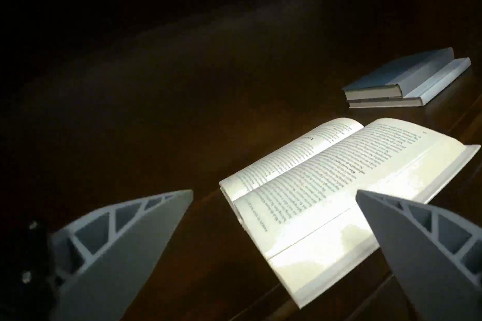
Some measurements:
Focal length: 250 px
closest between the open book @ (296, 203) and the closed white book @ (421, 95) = the open book
